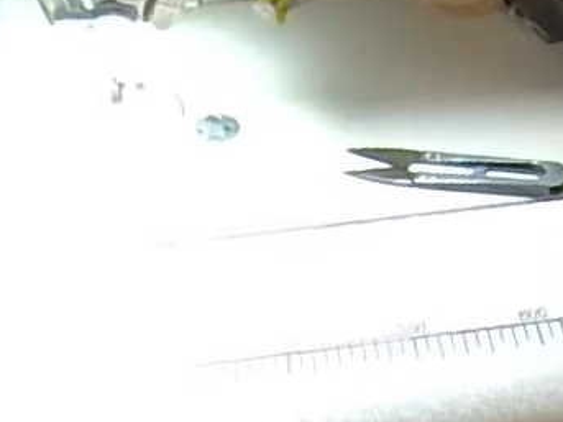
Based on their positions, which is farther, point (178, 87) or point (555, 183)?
point (178, 87)

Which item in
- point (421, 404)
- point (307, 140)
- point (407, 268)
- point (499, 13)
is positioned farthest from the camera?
point (499, 13)

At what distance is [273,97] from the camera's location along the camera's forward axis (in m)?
0.484

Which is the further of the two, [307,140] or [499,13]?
[499,13]

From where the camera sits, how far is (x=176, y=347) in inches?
14.79

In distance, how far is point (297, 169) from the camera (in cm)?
44.7

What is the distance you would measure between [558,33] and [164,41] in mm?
205

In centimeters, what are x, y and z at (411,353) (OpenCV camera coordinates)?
(5.1, 5.6, 36.9)

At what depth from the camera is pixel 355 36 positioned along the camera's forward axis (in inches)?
20.03

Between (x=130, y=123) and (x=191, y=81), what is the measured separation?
0.146 feet

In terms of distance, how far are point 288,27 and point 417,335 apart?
0.214 meters

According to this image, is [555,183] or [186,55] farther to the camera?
[186,55]

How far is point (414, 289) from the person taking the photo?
390mm

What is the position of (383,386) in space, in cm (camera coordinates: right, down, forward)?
(3.9, 6.8, 36.3)

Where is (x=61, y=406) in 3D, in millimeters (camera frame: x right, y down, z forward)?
(-78, 70, 351)

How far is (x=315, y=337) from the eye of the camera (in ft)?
1.238

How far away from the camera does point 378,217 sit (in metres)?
0.423

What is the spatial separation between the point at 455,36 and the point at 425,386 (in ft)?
0.699

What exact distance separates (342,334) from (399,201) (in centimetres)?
7.8

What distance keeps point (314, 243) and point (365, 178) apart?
0.146 feet

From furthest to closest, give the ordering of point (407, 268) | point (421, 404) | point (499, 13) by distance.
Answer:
point (499, 13) > point (407, 268) > point (421, 404)

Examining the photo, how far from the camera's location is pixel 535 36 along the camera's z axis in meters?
0.495

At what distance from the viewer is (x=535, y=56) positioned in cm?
48.5
